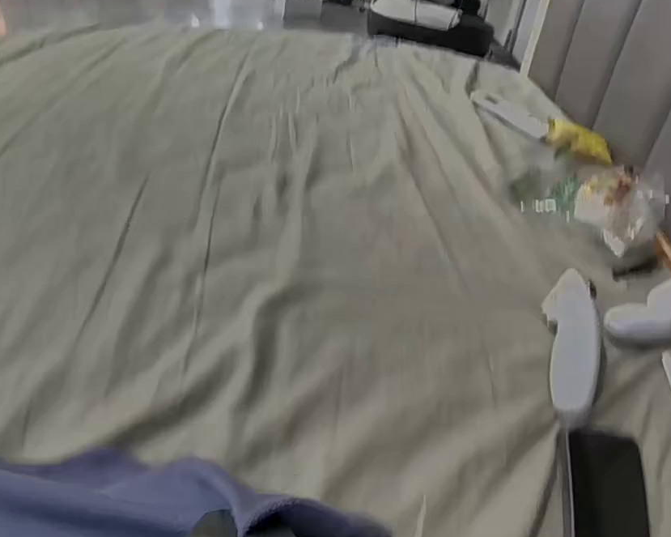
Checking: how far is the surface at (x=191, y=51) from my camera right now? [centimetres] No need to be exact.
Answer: Its depth is about 74 cm.
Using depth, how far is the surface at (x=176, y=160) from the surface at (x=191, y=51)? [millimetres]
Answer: Best guess: 403 mm.
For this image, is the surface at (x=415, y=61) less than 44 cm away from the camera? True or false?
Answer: False.
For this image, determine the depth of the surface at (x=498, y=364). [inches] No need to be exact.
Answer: Looks like 13 in.
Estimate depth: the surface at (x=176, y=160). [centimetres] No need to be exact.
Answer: Around 46 cm.
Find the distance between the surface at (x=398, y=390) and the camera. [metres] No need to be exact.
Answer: It's roughly 0.31 m from the lens.
